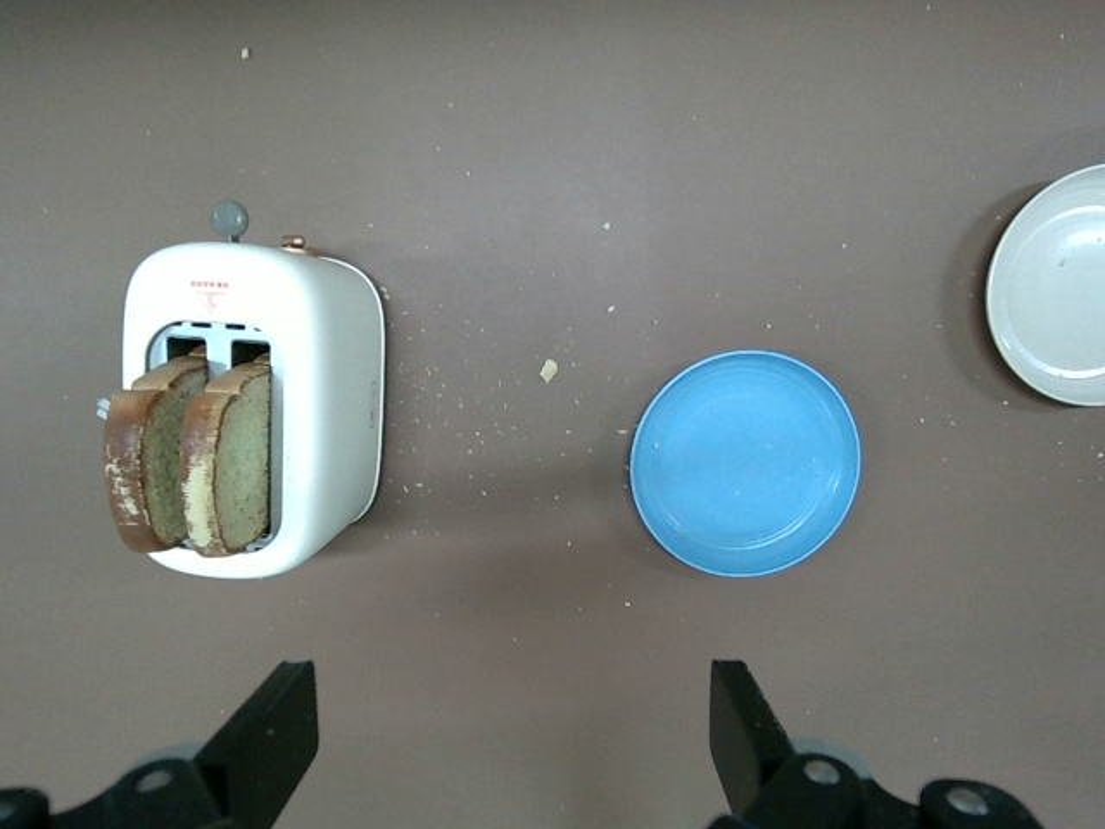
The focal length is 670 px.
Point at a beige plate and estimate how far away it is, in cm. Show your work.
Position in the image: (1038, 292)
Opposite edges: (1044, 189), (1044, 394)
Size in the image = 394 − 189 = 205 px
Actual size ≈ 16.7 cm
Distance = focal length × actual size ÷ size in the image = 670 × 16.7 ÷ 205 = 54.6 cm
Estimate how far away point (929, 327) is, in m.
0.576
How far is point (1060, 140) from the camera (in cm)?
55.2
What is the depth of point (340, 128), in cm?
55.3
